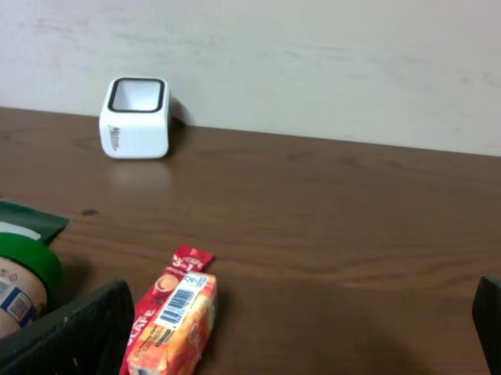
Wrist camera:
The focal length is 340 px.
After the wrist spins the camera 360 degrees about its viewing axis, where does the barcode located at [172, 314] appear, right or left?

left

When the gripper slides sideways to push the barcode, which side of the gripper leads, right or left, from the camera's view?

left

